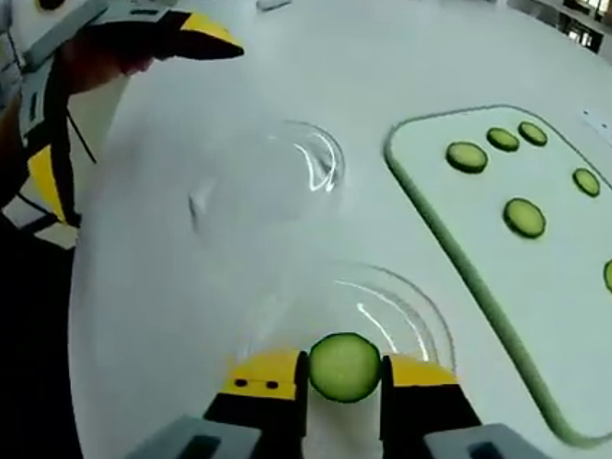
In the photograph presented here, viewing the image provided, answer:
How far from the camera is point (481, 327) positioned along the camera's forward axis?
141 millimetres

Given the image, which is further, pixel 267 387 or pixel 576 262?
pixel 576 262

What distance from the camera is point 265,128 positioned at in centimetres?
25.7

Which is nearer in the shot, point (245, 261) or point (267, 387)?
point (267, 387)

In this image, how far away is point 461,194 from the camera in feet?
0.614

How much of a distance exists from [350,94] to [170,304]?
25.0 cm

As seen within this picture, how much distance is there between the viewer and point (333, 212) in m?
0.196

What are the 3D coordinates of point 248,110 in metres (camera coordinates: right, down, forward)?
(-0.059, -0.116, 0.278)

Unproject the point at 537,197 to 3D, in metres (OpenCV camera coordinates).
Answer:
(0.174, -0.021, 0.180)

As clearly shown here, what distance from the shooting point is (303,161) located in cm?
22.7

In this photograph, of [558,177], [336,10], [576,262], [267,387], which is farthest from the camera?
[336,10]

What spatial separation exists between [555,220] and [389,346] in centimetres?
15.4

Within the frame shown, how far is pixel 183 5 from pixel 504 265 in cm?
114.0

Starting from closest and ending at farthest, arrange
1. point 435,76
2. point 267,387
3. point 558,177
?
1. point 267,387
2. point 558,177
3. point 435,76

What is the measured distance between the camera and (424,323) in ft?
0.485

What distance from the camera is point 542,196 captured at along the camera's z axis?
0.590ft

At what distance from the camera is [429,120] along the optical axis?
24.1 centimetres

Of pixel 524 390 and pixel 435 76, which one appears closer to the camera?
pixel 524 390

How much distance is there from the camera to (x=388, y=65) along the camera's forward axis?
0.323 meters

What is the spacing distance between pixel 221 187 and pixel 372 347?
15.6 centimetres

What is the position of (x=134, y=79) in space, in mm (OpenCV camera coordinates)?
(-273, -222, 373)

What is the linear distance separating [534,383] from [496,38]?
614mm

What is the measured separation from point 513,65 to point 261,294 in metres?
0.484
